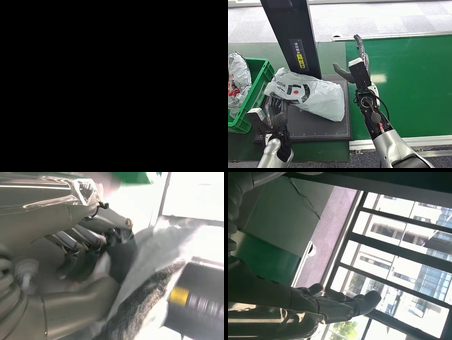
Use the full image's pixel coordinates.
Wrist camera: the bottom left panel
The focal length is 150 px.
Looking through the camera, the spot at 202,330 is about 24.5 centimeters away.
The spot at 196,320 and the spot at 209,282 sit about 6.9 centimeters from each other.
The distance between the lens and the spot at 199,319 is 24.7 centimeters.
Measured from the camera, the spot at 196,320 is 24.9 centimeters away.
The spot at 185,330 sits 25.9 centimeters from the camera.
